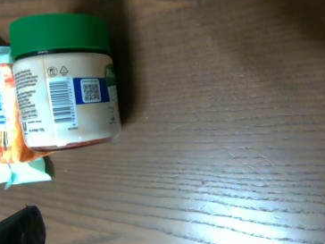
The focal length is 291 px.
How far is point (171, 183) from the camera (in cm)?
22.5
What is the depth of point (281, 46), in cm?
18.5
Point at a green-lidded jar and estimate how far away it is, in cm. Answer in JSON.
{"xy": [64, 80], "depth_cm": 17.9}
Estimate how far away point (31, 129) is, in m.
0.181
